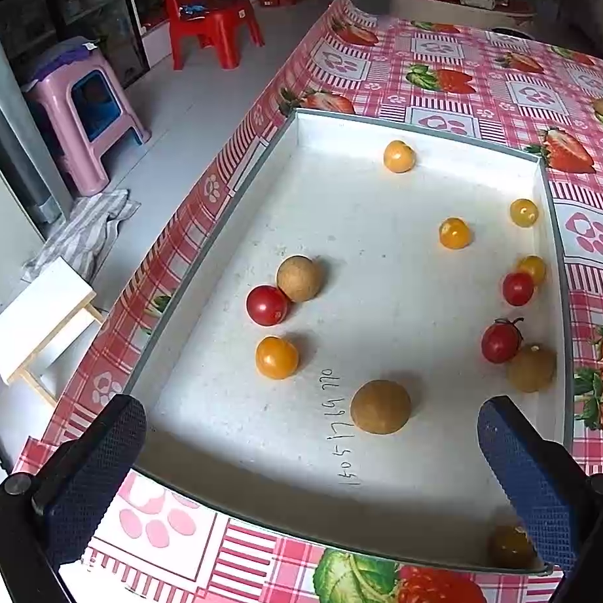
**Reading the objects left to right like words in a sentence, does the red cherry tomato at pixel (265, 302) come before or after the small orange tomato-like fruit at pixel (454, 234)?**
before

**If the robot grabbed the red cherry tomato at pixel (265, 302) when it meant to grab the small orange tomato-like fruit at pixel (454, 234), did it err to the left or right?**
left

